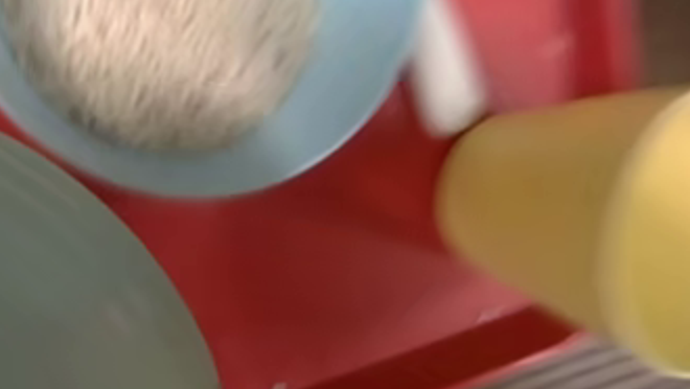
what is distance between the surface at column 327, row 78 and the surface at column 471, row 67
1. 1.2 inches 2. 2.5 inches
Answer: 2. 2.5 inches
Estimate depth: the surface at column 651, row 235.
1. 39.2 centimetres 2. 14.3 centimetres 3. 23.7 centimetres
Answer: 3. 23.7 centimetres
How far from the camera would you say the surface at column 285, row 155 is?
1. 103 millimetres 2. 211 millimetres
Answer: 2. 211 millimetres
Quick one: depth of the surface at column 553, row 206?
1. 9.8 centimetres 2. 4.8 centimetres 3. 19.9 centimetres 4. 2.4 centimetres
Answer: 3. 19.9 centimetres
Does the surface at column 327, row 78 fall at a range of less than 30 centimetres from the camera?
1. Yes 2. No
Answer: 1. Yes
